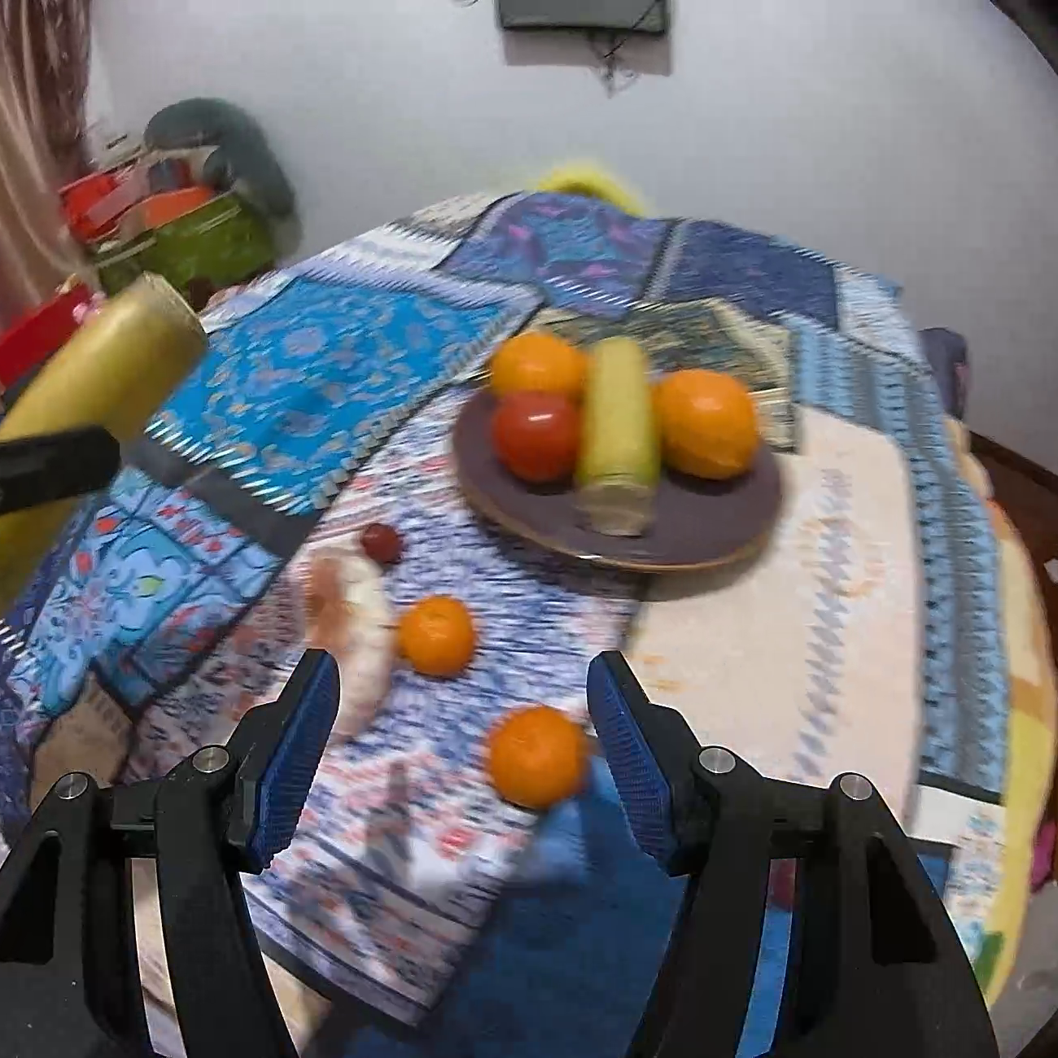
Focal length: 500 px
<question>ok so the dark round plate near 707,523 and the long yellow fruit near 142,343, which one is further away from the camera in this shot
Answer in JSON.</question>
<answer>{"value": "dark round plate"}</answer>
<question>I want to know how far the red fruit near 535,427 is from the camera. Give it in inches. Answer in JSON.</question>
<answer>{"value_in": 9.3}</answer>
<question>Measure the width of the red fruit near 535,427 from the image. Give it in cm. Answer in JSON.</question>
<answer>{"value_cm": 4.3}</answer>
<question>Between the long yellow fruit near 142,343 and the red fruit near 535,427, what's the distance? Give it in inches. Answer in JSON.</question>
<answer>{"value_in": 6.9}</answer>
